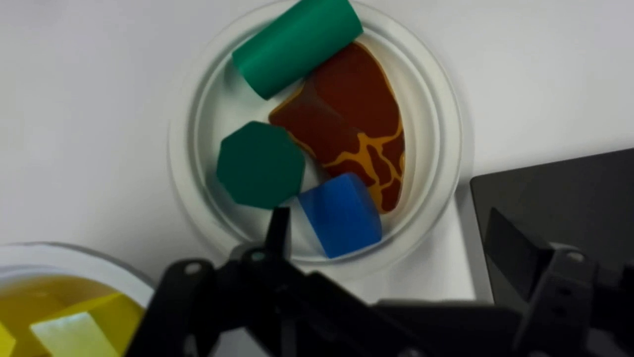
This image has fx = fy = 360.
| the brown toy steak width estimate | 6.8 cm. |
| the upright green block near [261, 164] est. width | 4.0 cm. |
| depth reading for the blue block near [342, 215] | 16.9 cm. |
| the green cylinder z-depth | 16.8 cm. |
